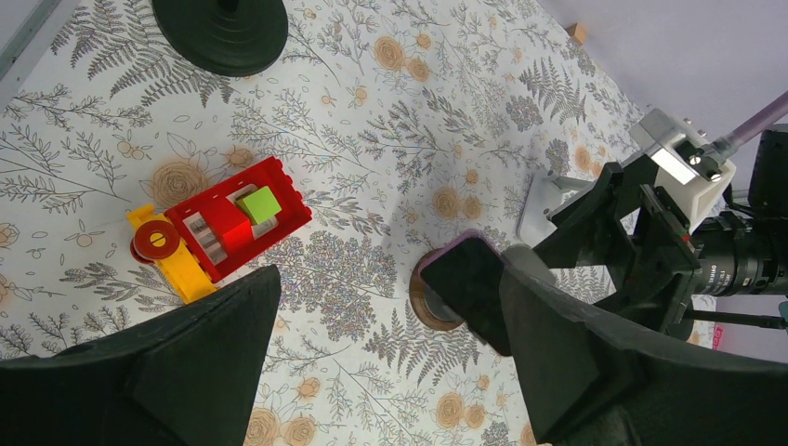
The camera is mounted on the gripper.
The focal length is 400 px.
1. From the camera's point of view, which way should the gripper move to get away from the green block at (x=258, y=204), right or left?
right
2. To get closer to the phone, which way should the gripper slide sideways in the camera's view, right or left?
right
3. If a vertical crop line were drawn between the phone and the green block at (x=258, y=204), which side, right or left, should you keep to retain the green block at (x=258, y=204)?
left
